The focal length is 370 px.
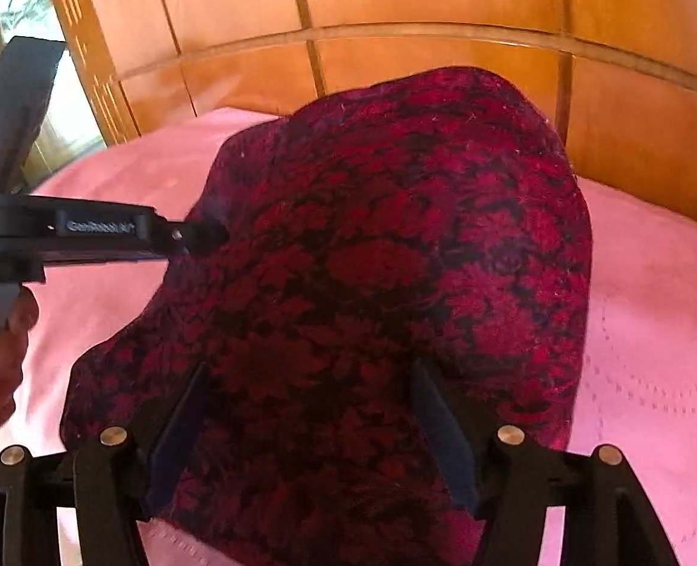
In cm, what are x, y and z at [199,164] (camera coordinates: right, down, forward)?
(-20.0, -16.2, 46.3)

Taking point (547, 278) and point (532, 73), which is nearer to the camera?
point (547, 278)

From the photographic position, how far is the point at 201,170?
44.7 cm

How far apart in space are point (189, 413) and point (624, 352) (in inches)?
10.32

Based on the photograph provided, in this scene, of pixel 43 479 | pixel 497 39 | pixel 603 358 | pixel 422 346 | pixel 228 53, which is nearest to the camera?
pixel 43 479

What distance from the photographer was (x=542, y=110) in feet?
1.338

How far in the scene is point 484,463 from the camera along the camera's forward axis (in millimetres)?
77

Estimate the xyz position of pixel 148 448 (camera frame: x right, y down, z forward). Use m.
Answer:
(-0.045, 0.039, 0.072)

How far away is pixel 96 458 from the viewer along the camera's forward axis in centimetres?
6.3

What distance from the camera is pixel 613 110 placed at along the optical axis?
0.346 metres

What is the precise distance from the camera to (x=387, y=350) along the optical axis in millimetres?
120

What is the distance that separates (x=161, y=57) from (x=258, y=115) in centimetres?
34.5

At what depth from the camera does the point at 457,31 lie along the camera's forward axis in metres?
0.398

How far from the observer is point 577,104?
37.3 cm

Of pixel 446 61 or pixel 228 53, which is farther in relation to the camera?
pixel 228 53

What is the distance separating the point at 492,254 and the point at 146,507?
131 millimetres

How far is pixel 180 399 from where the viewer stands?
0.306 feet

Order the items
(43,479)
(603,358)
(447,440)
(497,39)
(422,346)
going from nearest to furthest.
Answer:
(43,479) < (447,440) < (422,346) < (603,358) < (497,39)

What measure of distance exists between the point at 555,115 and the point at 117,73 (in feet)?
3.529

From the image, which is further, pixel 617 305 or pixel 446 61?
pixel 446 61

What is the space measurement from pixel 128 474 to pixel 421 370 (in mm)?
85

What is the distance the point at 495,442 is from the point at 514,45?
48.0cm

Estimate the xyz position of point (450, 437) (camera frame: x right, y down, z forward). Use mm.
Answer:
(27, 40, 89)
